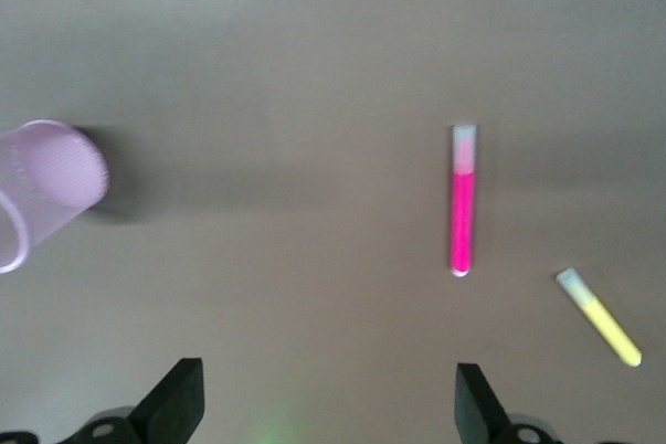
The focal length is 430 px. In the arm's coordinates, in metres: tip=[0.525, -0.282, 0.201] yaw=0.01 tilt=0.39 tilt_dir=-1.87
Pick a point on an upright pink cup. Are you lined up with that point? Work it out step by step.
Upright pink cup: pixel (44, 189)
Going straight down, the gripper lands at: (374, 189)
Gap right in the picture ≈ -0.234 m
Gap up in the picture ≈ 0.021 m
Picture right, in the arm's axes = (cos(yaw), sin(yaw)) = (cos(0.01), sin(0.01)) = (1.000, 0.010)
Picture up, in the arm's axes = (-sin(yaw), cos(yaw)) = (-0.010, 1.000)
Move = gap right · picture right + gap up · picture up = -0.234 · (1.000, 0.010) + 0.021 · (-0.010, 1.000) = (-0.234, 0.019) m
New position = tip + move = (0.525, -0.282) + (-0.234, 0.019) = (0.291, -0.263) m
Distance to move = √((-0.234)² + 0.019²) = 0.235 m
Lined up (within 0.02 m)? 0.235 ≥ 0.02, so no
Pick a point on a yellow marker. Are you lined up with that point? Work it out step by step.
Yellow marker: pixel (599, 317)
Going straight down, the gripper lands at: (374, 189)
Gap right in the picture ≈ 0.206 m
Gap up in the picture ≈ -0.121 m
Picture right, in the arm's axes = (cos(yaw), sin(yaw)) = (cos(0.01), sin(0.01)) = (1.000, 0.010)
Picture up, in the arm's axes = (-sin(yaw), cos(yaw)) = (-0.010, 1.000)
Move = gap right · picture right + gap up · picture up = 0.206 · (1.000, 0.010) + (-0.121) · (-0.010, 1.000) = (0.207, -0.119) m
New position = tip + move = (0.525, -0.282) + (0.207, -0.119) = (0.732, -0.401) m
Distance to move = √(0.207² + (-0.119)²) = 0.239 m
Lined up (within 0.02 m)? 0.239 ≥ 0.02, so no
